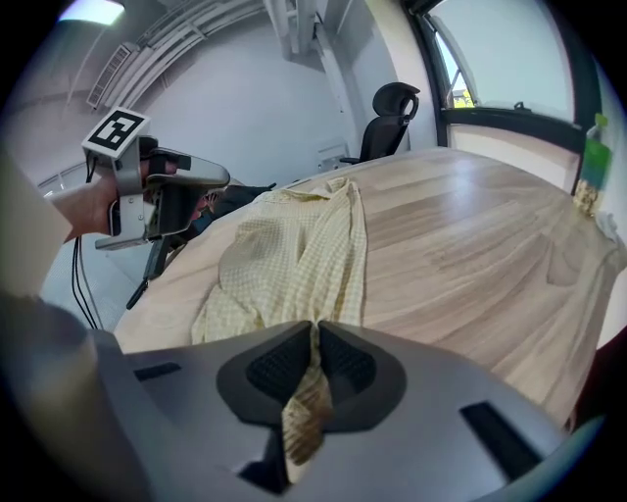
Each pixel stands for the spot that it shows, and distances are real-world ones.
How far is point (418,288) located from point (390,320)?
37 mm
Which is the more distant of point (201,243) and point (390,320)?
point (201,243)
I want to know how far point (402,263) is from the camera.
131 mm
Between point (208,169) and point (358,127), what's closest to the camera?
point (208,169)
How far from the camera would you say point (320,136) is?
1536 mm
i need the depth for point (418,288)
106 mm
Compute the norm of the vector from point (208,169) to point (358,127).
1617 mm
